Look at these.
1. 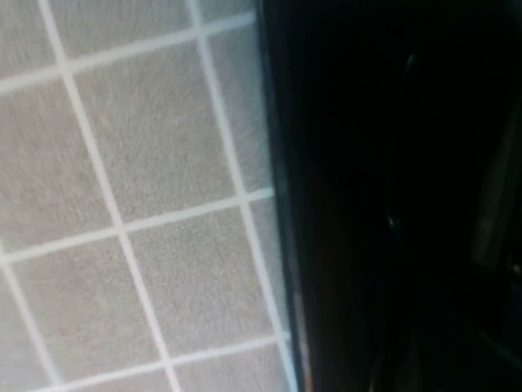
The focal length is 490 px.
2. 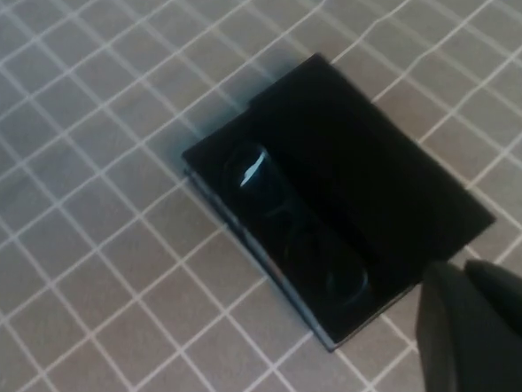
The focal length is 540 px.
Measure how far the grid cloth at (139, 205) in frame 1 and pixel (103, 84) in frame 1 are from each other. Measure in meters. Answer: 0.040 m
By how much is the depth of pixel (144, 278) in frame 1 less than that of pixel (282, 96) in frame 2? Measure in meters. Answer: 0.226 m
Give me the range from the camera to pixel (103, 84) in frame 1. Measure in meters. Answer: 0.153 m
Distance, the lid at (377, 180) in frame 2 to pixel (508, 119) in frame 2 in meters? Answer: 0.144 m
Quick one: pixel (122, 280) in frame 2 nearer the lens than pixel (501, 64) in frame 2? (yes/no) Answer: yes
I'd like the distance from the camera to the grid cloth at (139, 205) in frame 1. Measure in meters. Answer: 0.164 m
